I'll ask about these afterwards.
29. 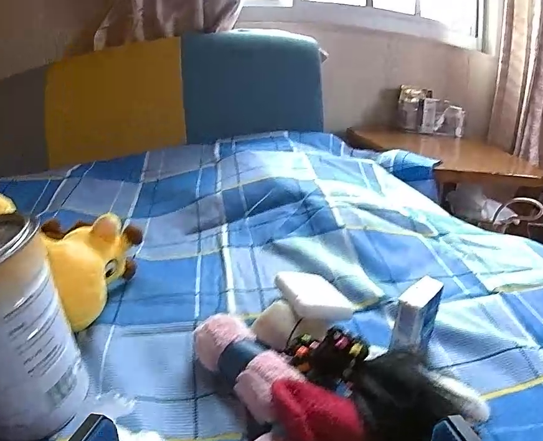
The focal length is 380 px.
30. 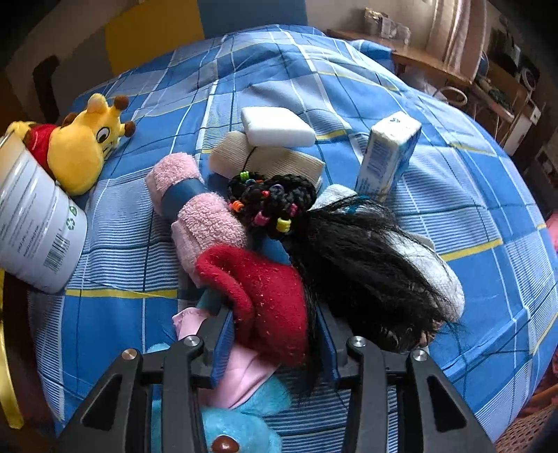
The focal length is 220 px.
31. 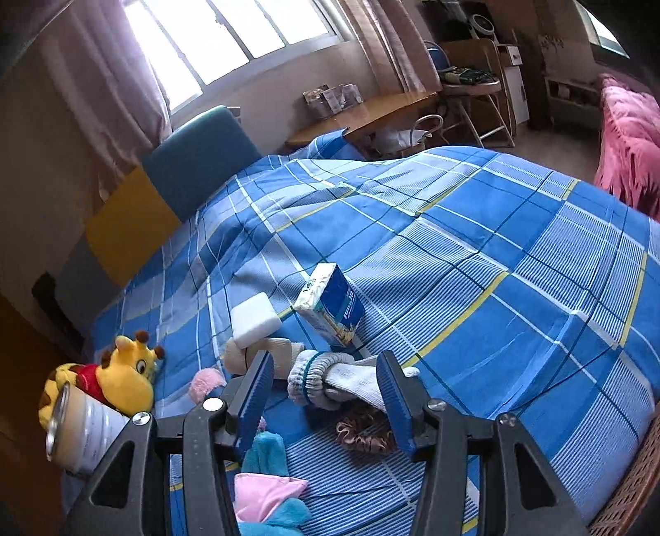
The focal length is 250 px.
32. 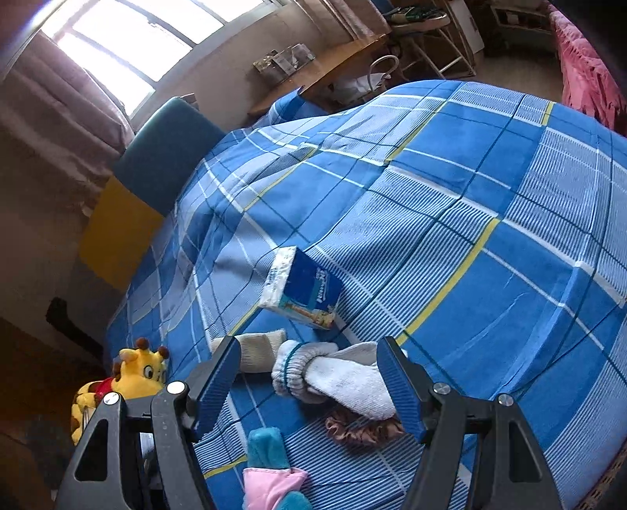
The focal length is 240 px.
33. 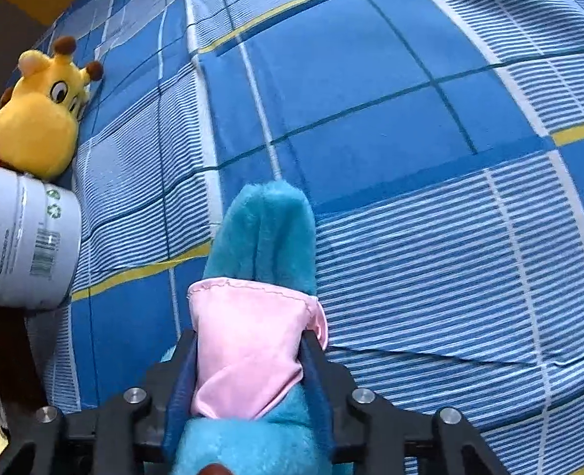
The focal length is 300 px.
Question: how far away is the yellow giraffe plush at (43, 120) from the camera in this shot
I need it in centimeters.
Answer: 18.9 cm

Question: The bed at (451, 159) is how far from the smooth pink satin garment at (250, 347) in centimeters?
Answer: 11.3 cm

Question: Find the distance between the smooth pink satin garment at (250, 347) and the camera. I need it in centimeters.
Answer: 9.8 cm

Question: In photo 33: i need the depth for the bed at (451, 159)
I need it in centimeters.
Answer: 11.6 cm

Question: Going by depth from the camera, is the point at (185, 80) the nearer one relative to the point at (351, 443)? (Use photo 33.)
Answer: No

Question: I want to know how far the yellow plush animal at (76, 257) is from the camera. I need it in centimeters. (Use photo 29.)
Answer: 35.1 cm

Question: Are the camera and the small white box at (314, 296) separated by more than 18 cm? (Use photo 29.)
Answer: Yes

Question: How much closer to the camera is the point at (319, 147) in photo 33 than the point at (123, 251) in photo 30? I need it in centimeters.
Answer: 2.5 cm

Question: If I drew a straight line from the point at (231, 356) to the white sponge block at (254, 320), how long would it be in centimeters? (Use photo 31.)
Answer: 5.5 cm

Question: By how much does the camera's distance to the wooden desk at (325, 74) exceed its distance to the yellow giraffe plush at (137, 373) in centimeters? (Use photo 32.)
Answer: 24.3 cm

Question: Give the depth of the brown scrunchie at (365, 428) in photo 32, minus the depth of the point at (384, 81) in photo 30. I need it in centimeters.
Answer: -12.5 cm

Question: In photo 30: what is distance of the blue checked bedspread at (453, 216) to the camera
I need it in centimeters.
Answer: 16.0 cm

